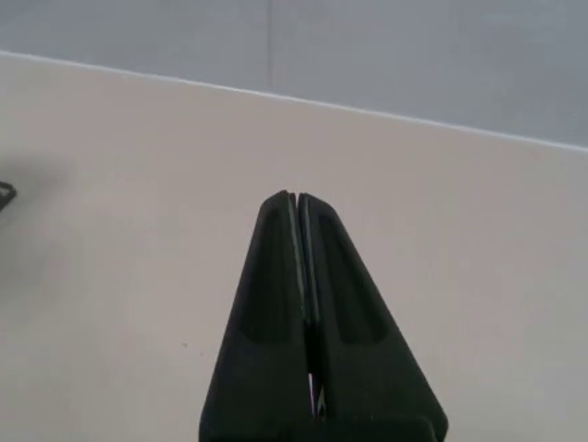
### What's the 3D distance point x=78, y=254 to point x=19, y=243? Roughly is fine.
8 cm

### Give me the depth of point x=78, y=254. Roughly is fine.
50 cm

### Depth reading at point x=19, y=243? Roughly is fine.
51 cm

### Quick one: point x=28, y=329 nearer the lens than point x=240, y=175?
yes

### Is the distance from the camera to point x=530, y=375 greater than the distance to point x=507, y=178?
no

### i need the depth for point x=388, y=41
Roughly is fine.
60 cm

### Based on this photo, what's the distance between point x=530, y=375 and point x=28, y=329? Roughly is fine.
49 cm

